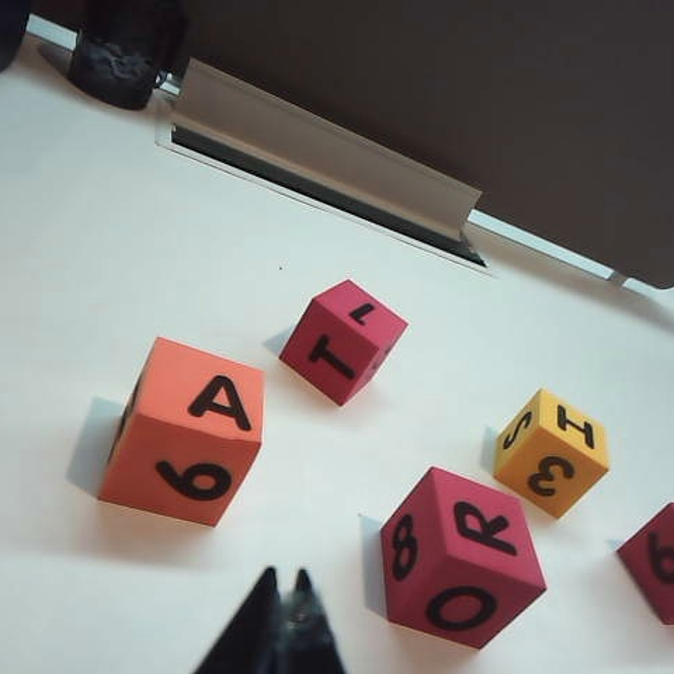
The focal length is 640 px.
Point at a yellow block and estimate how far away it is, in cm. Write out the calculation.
Position in the image: (551, 450)
Edges: (508, 424), (594, 482)
Size in pixels = √((594 − 508)² + (482 − 424)²) = 104 px
True size ≈ 6.5 cm
Distance = focal length × true size ÷ size in pixels = 640 × 6.5 ÷ 104 = 40.0 cm
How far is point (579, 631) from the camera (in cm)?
33.3
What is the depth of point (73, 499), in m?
0.26
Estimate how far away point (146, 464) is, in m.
0.25
